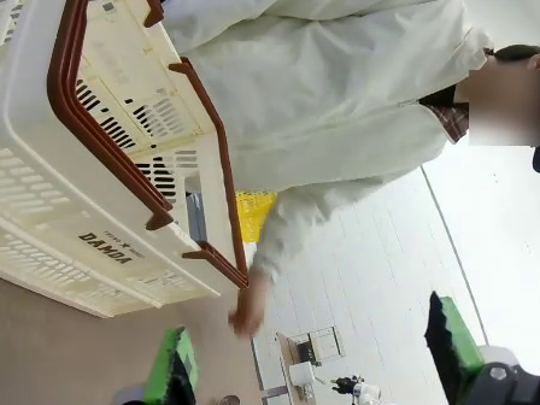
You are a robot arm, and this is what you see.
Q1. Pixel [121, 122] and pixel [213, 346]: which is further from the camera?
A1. pixel [213, 346]

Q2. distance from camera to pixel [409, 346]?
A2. roughly 4.27 m

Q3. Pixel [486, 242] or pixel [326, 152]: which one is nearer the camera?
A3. pixel [326, 152]

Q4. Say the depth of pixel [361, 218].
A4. roughly 4.87 m

